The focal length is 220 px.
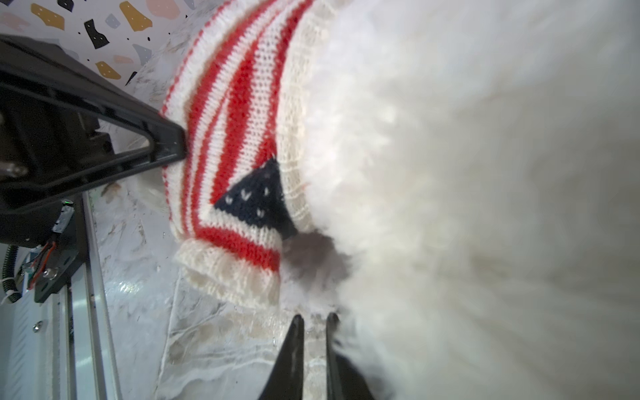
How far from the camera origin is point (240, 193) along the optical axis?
0.092m

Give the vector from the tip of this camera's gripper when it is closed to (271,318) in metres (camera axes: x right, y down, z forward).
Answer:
(-0.026, 0.021, 0.047)

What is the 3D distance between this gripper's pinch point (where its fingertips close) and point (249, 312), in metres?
0.072

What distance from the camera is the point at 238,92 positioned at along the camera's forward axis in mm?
94

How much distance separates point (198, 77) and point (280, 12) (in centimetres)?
4.6

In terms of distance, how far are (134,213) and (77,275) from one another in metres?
0.092

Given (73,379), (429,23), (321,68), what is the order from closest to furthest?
(429,23) → (321,68) → (73,379)

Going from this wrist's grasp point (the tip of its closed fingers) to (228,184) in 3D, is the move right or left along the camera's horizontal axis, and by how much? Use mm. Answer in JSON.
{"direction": "left", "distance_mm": 36}

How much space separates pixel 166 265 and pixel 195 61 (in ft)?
0.550

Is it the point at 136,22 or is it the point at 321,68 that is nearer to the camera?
the point at 321,68

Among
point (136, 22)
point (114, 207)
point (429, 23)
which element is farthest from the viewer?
point (136, 22)

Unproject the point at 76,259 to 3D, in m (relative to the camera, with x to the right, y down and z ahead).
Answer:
(-0.270, 0.066, 0.255)

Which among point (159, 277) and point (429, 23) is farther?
point (159, 277)

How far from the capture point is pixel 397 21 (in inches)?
2.53

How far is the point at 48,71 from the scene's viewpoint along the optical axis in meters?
0.091

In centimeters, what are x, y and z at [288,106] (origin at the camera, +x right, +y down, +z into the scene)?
(-1.0, -3.2, 8.5)

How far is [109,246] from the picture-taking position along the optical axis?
0.251 metres

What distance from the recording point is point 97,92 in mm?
98

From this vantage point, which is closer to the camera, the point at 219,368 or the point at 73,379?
the point at 219,368

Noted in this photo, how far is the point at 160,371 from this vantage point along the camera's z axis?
0.159m

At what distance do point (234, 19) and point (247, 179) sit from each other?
0.068 m

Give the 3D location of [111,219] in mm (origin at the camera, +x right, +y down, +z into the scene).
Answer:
(-247, 25, 274)

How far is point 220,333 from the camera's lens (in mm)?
151

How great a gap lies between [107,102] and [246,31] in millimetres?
67

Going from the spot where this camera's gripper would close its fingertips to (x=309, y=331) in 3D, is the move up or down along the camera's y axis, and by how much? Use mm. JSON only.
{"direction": "down", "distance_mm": 21}

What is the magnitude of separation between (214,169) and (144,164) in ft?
0.137

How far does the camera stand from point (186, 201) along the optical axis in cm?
10.9
